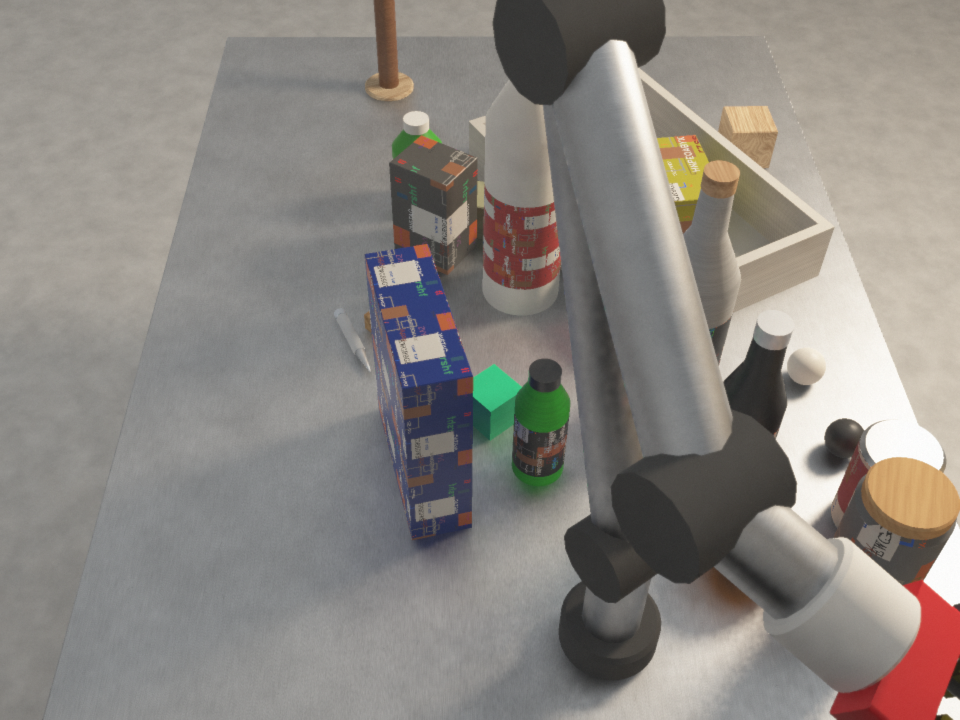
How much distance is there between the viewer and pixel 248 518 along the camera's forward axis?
100.1 cm

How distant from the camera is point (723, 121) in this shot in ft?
4.531

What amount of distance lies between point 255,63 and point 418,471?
2.866 feet

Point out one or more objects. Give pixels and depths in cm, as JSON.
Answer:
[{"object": "ball", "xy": [806, 366], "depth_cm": 109.7}, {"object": "bottle", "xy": [540, 425], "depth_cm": 96.2}]

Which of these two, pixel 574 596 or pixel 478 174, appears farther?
pixel 478 174

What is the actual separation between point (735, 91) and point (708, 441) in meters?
1.095

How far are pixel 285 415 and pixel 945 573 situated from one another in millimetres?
655

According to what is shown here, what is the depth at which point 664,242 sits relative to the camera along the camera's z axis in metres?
0.547

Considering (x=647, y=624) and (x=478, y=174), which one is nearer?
(x=647, y=624)

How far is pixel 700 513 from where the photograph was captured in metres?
0.513

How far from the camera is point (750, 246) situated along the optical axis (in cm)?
127.4

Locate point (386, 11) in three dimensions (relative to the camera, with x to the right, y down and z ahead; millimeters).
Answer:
(-125, -465, 1403)

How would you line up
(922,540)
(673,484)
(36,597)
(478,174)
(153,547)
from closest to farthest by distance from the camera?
(673,484), (922,540), (153,547), (478,174), (36,597)

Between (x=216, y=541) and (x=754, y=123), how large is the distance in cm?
84.9

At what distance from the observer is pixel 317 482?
1.030m

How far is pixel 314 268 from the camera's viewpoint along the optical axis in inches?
48.92

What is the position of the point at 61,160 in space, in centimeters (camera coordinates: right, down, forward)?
(-109.2, -52.0, 274.5)

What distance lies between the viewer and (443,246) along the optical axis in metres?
1.207
